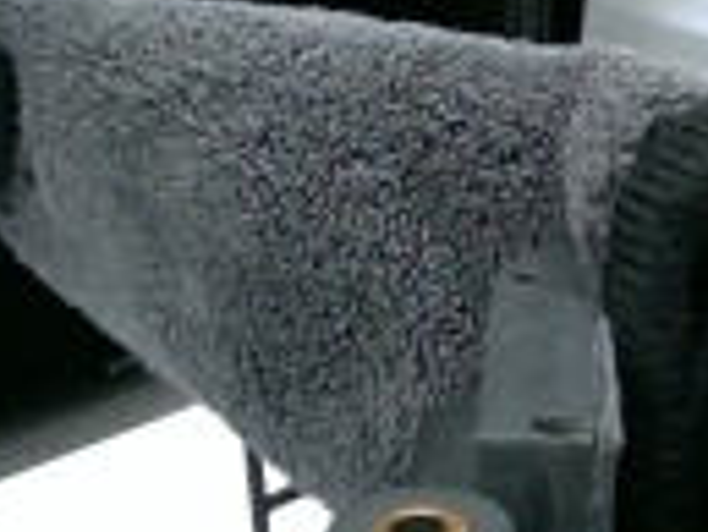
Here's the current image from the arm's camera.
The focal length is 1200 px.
Depth to pixel (699, 41), please. No need to be exact. 167 cm
Distance from camera to pixel (260, 348): does it exceed 36 cm? no
how far is it pixel (233, 249) to pixel (529, 19)
No need to be exact. 148 cm
